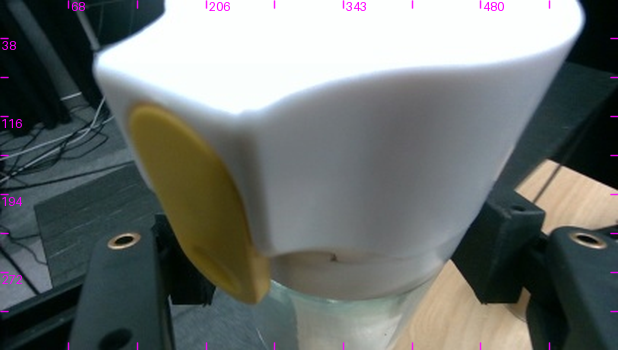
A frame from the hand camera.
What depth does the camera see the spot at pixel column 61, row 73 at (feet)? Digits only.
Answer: 6.2
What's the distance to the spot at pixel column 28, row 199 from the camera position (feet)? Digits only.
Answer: 4.7
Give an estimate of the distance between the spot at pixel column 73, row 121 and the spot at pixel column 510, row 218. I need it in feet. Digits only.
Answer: 7.8
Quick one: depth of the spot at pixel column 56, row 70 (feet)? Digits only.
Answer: 6.1
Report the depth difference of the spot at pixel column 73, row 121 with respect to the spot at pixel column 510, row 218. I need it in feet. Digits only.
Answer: 6.0
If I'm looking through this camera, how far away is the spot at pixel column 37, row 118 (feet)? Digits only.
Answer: 6.0
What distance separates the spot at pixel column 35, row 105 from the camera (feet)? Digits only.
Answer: 5.8
